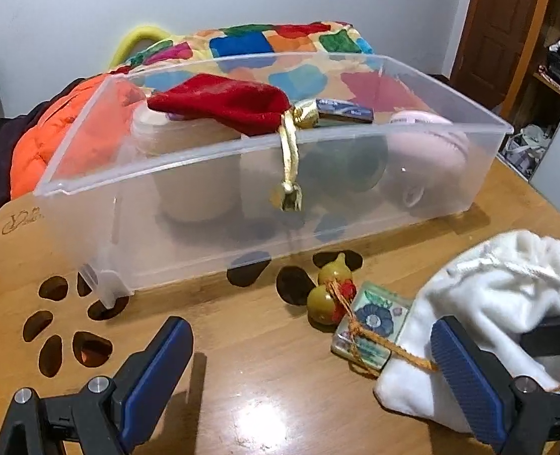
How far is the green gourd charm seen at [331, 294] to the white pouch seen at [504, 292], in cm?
7.5cm

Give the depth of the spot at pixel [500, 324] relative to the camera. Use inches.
3.7in

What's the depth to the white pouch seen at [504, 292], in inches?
3.8in

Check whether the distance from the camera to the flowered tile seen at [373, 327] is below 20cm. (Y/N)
Y

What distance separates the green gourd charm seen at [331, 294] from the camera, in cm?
13.4cm

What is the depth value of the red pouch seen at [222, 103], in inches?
5.2in

